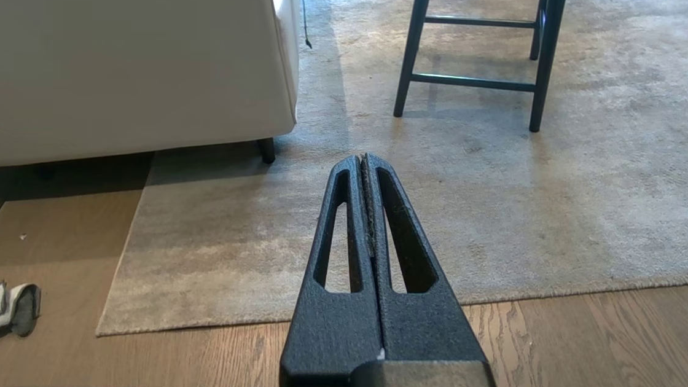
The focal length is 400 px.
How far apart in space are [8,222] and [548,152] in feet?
4.689

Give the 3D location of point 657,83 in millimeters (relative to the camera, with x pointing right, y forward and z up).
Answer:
(932, 1201, 329)

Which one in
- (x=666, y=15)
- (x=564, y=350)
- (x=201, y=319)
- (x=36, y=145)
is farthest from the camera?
(x=666, y=15)

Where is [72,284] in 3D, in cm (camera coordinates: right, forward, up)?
(-62.0, 87.6, -20.8)

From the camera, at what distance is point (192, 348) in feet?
2.536

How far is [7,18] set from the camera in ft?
2.189

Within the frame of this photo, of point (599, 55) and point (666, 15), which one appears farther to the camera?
point (666, 15)

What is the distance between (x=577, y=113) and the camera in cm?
113.2

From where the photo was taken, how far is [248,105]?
858 millimetres

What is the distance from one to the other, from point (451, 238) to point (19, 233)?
1.075 meters

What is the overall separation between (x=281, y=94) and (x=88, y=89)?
0.396 metres

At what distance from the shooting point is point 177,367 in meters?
0.750

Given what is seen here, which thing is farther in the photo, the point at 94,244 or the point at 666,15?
the point at 666,15

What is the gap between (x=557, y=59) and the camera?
4.264 ft

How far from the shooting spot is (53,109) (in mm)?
817

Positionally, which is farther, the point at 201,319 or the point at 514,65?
the point at 514,65

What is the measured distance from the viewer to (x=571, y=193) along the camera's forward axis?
95.6 centimetres

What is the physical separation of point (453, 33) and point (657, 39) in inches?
26.01

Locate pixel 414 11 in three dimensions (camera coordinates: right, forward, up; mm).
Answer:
(171, 964, 445)

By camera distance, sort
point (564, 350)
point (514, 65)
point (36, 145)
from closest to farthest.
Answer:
1. point (564, 350)
2. point (36, 145)
3. point (514, 65)

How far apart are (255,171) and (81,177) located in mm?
513

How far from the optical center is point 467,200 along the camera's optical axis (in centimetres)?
95.6

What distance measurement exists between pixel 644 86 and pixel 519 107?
15.17 inches
